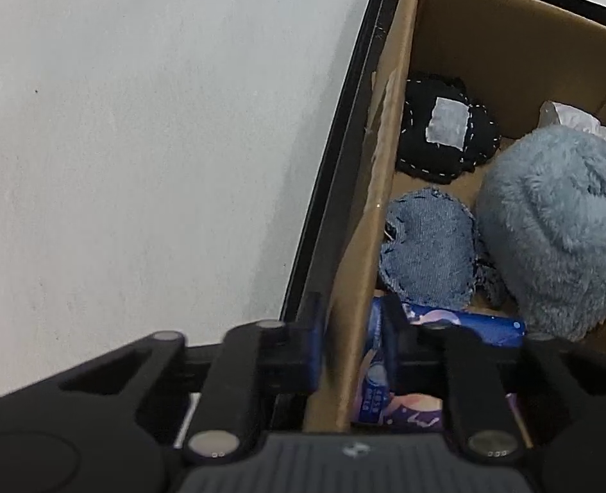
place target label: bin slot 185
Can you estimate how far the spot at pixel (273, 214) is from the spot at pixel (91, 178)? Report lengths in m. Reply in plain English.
The 3D distance between the spot at pixel (91, 178) and the spot at pixel (273, 214) comes to 0.109 meters.
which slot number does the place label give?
Slot 185
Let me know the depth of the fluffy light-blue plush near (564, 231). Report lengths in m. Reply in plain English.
Looking through the camera, the fluffy light-blue plush near (564, 231) is about 0.160 meters away.
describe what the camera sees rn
A black gripper is straddling the edge of an open cardboard box that holds a fluffy item, some fabric pieces and a colorful package, with a pale flat surface to the left.
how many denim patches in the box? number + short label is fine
One denim patch
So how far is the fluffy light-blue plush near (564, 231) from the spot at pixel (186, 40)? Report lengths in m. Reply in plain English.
From the fluffy light-blue plush near (564, 231) to the spot at pixel (186, 40) it is 0.274 meters.
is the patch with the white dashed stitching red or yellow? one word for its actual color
Black
